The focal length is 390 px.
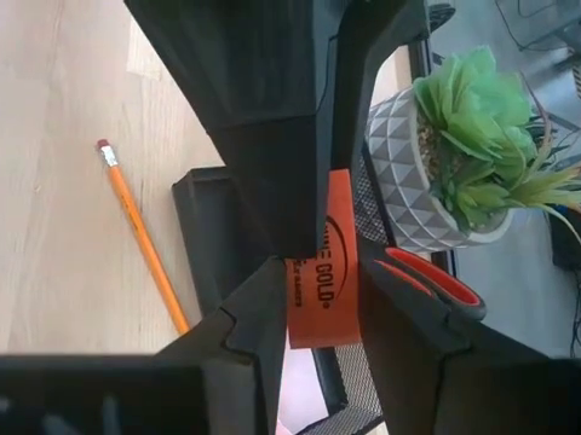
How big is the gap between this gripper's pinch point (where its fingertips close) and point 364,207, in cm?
18.1

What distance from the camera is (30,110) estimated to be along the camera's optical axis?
24.4cm

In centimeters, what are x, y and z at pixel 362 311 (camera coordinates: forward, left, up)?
(9.4, -1.7, -2.2)

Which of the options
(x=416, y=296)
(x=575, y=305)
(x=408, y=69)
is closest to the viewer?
(x=416, y=296)

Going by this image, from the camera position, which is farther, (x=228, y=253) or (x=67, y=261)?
(x=228, y=253)

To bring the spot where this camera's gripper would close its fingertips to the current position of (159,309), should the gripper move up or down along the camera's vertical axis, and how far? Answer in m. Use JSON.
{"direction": "down", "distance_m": 0.045}

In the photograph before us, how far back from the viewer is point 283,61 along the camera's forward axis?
3.13 inches

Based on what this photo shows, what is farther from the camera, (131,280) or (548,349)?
(548,349)

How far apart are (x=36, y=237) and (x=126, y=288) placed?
0.204 ft

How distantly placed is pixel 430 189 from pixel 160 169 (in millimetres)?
190

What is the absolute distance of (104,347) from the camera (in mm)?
242

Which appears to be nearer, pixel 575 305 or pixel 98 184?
pixel 98 184

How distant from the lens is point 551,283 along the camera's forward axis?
243.7 centimetres

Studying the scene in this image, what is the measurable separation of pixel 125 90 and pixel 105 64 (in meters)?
0.022

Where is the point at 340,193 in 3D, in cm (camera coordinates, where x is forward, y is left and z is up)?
(10.2, -1.3, 0.6)

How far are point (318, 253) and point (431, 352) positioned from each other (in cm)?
4.3

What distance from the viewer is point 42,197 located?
238 millimetres

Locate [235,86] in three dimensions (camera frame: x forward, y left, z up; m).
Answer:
(0.083, 0.012, 0.028)

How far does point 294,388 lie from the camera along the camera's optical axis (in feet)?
0.994

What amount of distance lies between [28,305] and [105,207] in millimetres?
75

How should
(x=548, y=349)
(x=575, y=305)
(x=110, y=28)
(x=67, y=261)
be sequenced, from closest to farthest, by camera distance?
1. (x=67, y=261)
2. (x=110, y=28)
3. (x=548, y=349)
4. (x=575, y=305)

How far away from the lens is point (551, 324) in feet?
7.644

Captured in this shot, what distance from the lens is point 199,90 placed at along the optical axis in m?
0.085

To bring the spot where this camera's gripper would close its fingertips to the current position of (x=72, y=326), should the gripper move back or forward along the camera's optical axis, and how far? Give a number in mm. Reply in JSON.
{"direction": "forward", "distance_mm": 124}

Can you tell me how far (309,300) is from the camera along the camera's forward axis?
104mm

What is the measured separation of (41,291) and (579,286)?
10.449 feet

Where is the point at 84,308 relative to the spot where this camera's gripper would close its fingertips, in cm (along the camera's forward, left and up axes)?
(13.0, 13.5, -3.9)
